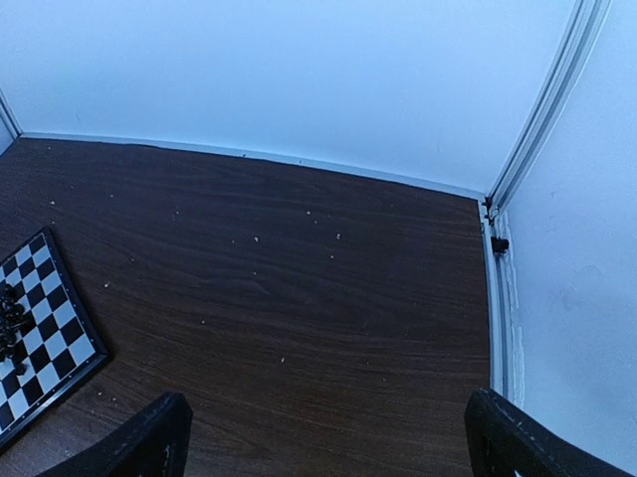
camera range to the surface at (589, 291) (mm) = 276
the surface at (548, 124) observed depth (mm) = 400
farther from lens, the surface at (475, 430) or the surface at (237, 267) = surface at (237, 267)
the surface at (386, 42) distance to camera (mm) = 392
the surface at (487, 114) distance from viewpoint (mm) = 440
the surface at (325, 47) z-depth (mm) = 414
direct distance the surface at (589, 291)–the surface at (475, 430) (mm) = 296
